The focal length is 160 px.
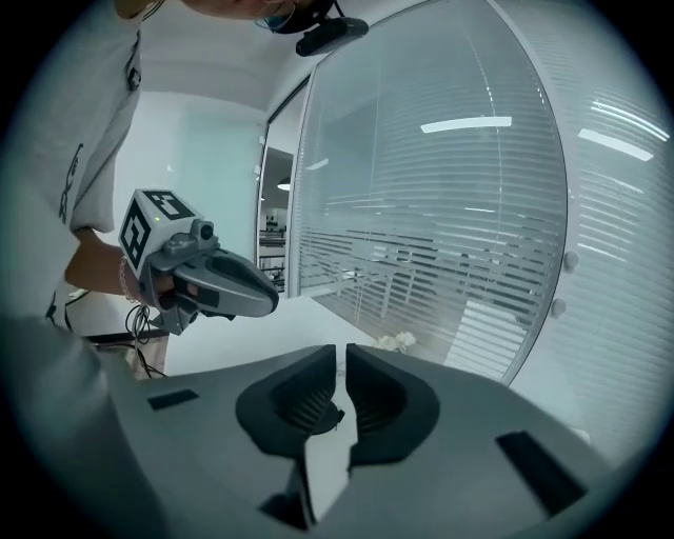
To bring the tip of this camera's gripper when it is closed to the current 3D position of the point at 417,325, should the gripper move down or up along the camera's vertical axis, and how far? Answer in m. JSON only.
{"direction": "down", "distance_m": 0.129}

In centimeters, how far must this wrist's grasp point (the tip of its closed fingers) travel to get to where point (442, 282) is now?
41.2

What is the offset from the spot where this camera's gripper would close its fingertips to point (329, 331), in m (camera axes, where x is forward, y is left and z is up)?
(0.435, 0.027, -0.175)

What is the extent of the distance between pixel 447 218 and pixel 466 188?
94 millimetres

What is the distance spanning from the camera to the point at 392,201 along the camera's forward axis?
0.484 metres

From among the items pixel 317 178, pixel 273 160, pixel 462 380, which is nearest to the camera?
pixel 462 380

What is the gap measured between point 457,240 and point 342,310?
20.29 inches

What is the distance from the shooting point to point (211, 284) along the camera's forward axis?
0.120 meters

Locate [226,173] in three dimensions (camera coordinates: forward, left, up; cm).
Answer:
(126.8, 112.0, 94.2)

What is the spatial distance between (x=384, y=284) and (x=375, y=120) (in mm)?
619

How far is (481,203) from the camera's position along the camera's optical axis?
0.302 m

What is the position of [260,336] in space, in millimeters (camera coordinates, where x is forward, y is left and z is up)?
(465, 254, -226)

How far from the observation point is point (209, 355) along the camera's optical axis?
1.120 feet

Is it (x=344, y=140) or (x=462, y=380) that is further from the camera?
(x=344, y=140)

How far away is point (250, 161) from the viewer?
137.5 cm

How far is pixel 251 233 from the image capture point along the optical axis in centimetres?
155.8

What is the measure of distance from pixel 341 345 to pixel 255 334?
0.287 m

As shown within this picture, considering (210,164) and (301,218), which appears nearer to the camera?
(301,218)

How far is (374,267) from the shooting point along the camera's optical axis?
0.556m

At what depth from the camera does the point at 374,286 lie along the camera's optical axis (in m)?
0.562

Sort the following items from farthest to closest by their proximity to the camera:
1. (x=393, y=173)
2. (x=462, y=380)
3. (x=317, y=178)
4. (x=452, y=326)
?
(x=317, y=178) > (x=393, y=173) > (x=452, y=326) > (x=462, y=380)

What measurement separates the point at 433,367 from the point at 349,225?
601 millimetres

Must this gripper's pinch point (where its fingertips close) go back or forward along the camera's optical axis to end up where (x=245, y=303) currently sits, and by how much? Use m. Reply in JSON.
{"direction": "forward", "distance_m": 0.028}

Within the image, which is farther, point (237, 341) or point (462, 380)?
point (237, 341)

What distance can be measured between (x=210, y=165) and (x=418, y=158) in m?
1.801

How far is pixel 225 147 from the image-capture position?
3.879 ft

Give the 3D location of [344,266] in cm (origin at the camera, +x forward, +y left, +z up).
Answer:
(65.9, -2.6, 0.1)
